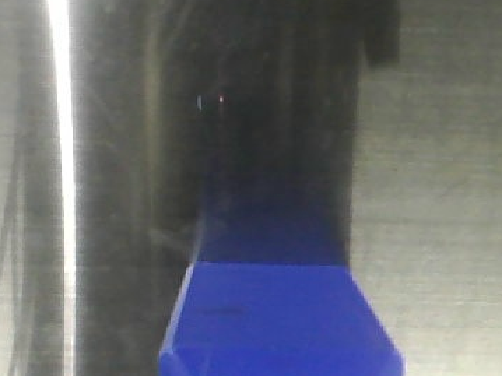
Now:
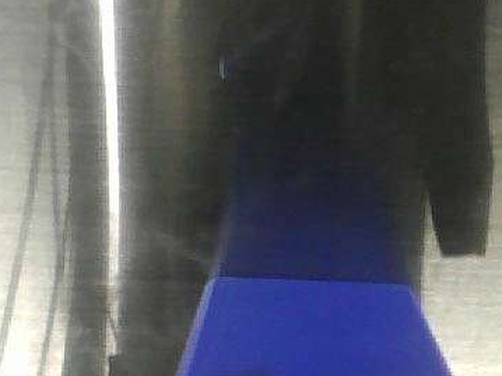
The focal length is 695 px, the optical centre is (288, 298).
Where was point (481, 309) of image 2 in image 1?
[402, 288]
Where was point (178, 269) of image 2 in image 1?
[163, 258]
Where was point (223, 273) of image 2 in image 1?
[201, 259]
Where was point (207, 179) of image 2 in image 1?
[187, 186]
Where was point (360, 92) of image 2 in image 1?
[303, 120]
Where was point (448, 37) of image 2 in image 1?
[367, 79]
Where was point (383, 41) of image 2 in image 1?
[320, 82]
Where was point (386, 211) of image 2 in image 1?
[326, 211]
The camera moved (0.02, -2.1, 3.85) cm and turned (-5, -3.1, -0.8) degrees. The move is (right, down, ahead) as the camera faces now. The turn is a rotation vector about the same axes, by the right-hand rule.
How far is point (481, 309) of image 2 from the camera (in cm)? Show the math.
Same point in image 1: (402, 288)
Lens distortion: small
Without the rotation = (402, 288) rotated by (5, 3.1, 0.8) degrees = (442, 229)
Disparity in y = 229 - 309 = -80 px
Pixels from centre = 229 - 298 = -69 px
Depth = (focal length × move down - pixels from centre × move ahead) / disparity = (695 × (-2.1) - (-69) × 3.85) / (-80) = (-1459.5 - (-265.65)) / (-80) = -1193.85 / (-80) = 14.9 cm
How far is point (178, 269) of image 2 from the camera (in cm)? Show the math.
Same point in image 1: (163, 258)
Lens distortion: small
Without the rotation = (163, 258) rotated by (5, 3.1, 0.8) degrees = (202, 196)
Disparity in y = 196 - 269 = -73 px
Pixels from centre = 196 - 298 = -102 px
Depth = (focal length × move down - pixels from centre × move ahead) / disparity = (695 × (-2.1) - (-102) × 3.85) / (-73) = (-1459.5 - (-392.7)) / (-73) = -1066.8 / (-73) = 14.6 cm
